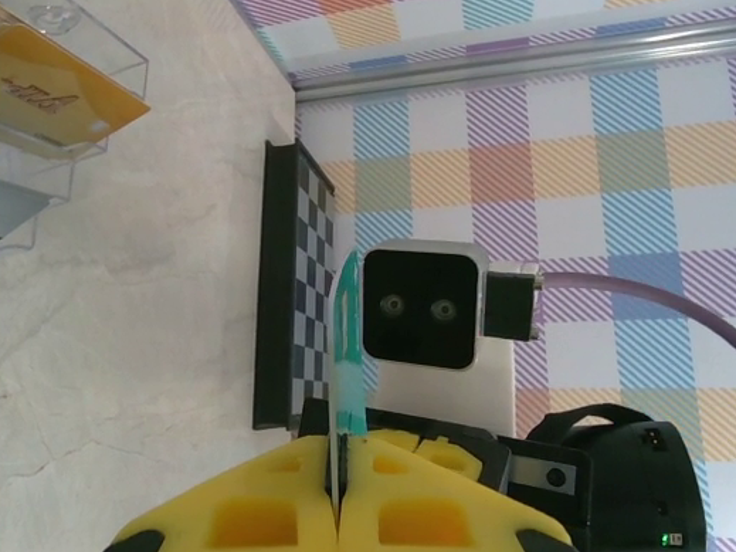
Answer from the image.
Which has more distance from the camera: point (36, 403) or point (359, 163)? Point (359, 163), it's more distant.
Point (40, 505) vs point (606, 433): is the first one nearer the camera? No.
Give the depth of point (9, 315) relative to the camera. (in inches) Maybe 11.9 in.
